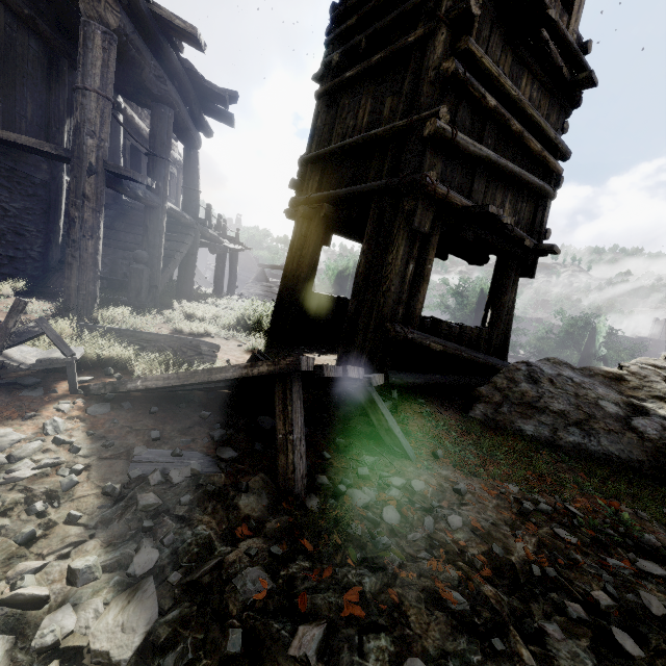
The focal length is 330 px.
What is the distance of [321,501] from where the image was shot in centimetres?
199

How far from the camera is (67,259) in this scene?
195 inches

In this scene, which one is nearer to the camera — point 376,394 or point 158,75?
point 376,394

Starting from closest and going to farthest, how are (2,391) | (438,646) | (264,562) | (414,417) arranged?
(438,646) → (264,562) → (2,391) → (414,417)

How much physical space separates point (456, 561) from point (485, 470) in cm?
116

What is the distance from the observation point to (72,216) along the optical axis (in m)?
4.85

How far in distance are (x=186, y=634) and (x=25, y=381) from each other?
2.58 meters

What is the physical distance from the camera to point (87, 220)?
16.1ft

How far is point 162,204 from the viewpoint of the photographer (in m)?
7.15

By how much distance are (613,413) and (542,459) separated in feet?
5.10

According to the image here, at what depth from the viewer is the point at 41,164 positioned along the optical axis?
655 cm

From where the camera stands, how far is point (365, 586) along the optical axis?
63.6 inches

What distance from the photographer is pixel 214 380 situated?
90.7 inches

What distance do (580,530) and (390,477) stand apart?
1368mm

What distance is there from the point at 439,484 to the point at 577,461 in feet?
7.11

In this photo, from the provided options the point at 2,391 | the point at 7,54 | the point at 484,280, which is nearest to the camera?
the point at 2,391

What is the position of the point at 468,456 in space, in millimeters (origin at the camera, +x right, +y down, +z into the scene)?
(1270, 1153, 3113)

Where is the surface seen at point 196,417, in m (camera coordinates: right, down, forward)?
(-1.17, 0.73, 2.85)

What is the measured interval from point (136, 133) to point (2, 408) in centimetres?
1080

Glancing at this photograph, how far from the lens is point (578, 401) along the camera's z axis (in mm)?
4309

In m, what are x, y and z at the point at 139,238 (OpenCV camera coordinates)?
(-6.45, -3.15, 11.13)

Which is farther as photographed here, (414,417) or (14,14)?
(14,14)

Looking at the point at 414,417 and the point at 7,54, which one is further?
the point at 7,54
